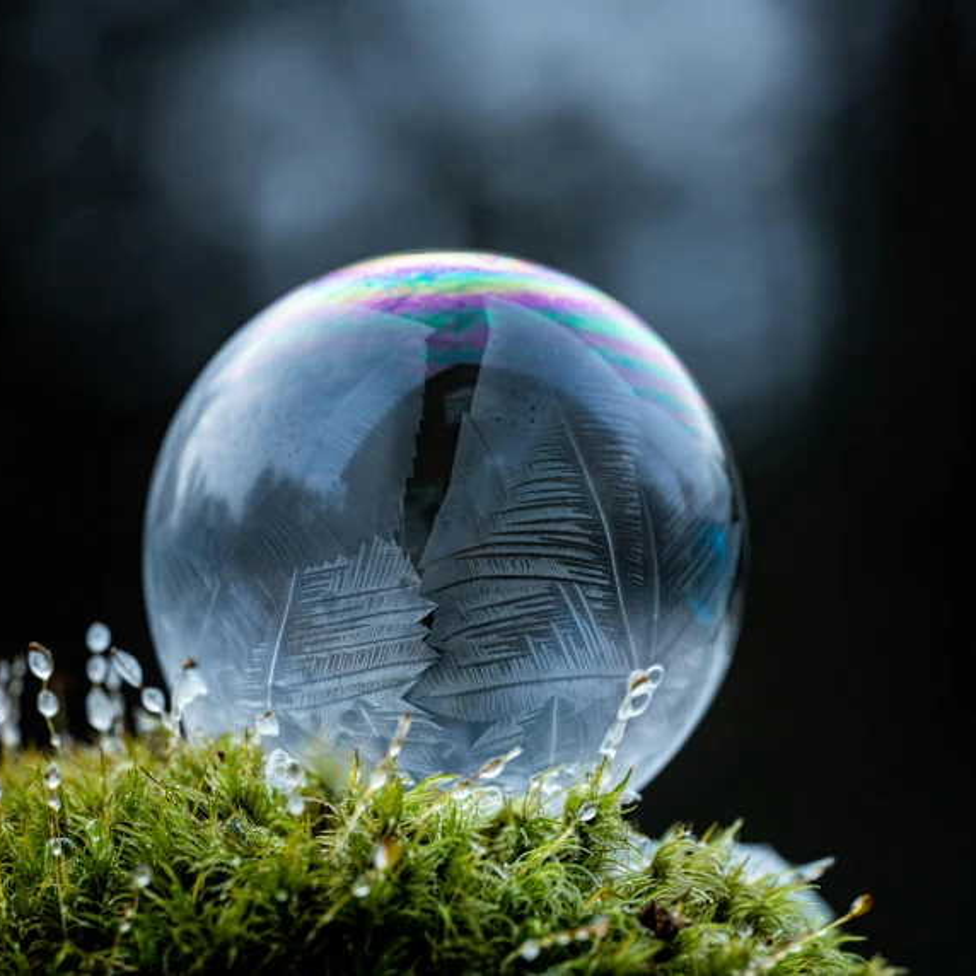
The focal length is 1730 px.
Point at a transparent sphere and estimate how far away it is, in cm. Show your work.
Location: (447, 524)
Opposite edges: (151, 488), (739, 560)
Size in pixels = sqrt((739 - 151)^2 + (560 - 488)^2) = 592 px
Real size ≈ 3.7 cm
Distance from the camera = focal length * real size / size in pixels = 1730 * 3.7 / 592 = 10.8 cm
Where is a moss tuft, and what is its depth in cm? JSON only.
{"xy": [307, 877], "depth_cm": 9.2}
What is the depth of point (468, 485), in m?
0.105
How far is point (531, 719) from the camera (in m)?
0.107
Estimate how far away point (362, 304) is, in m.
0.114
